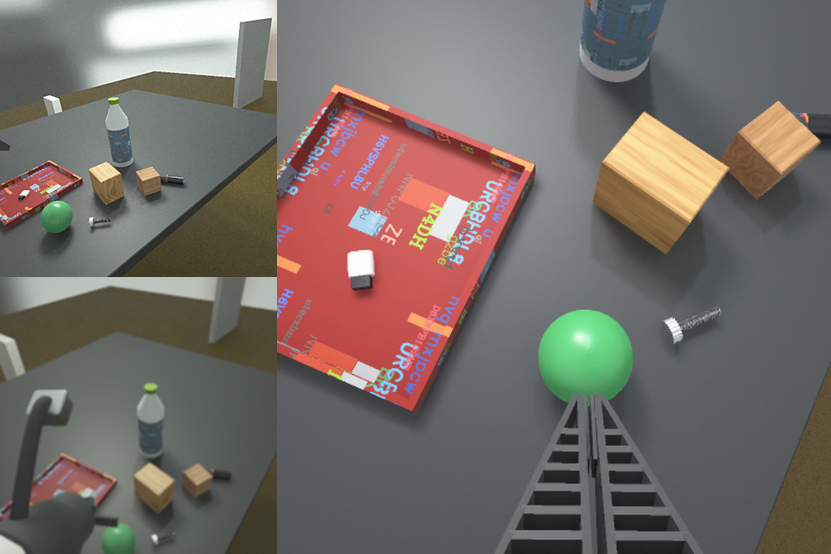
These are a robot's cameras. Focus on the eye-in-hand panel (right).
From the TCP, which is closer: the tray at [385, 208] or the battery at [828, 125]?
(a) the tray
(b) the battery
(a) the tray
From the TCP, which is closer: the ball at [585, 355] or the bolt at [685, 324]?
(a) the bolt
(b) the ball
(b) the ball
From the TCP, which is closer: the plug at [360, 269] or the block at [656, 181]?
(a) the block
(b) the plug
(a) the block
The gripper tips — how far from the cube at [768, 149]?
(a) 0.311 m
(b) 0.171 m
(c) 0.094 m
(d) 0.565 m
(a) 0.311 m
